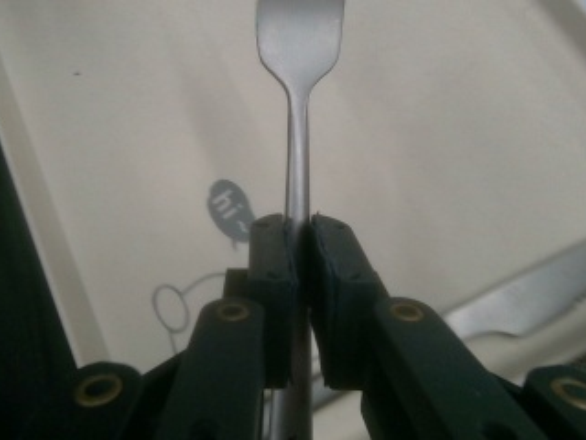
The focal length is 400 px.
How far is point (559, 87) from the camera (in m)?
0.179
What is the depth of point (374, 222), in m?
0.174
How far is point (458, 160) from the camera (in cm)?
17.6
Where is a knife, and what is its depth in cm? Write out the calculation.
Pixel: (533, 283)
Endpoints: (545, 261), (569, 306)
Span in the image = sqrt((569 - 545)^2 + (306 - 261)^2) = 51 px
Real span ≈ 1.9 cm
Depth = focal length * real span / span in the image = 400 * 1.9 / 51 = 14.9 cm
